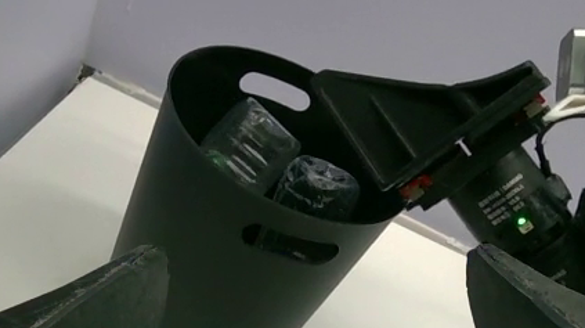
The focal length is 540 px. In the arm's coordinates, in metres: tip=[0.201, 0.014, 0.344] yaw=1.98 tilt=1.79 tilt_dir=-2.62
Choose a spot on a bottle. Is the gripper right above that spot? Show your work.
Bottle: pixel (249, 146)
Spot straight below the gripper: below the picture
Gap right in the picture ≈ 0.000 m
Gap up in the picture ≈ 0.256 m
Picture right, in the arm's axes = (cos(yaw), sin(yaw)) = (cos(1.98), sin(1.98)) = (-0.398, 0.917)
Picture up, in the arm's axes = (-sin(yaw), cos(yaw)) = (-0.917, -0.398)
Move = gap right × picture right + gap up × picture up = 0.000 × (-0.398, 0.917) + 0.256 × (-0.917, -0.398) = (-0.235, -0.102) m
New position = tip + move = (0.201, 0.014) + (-0.235, -0.102) = (-0.034, -0.088) m
Length of the move = √((-0.235)² + (-0.102)²) = 0.256 m
Lined up (within 0.02 m)? 0.256 ≥ 0.02, so no
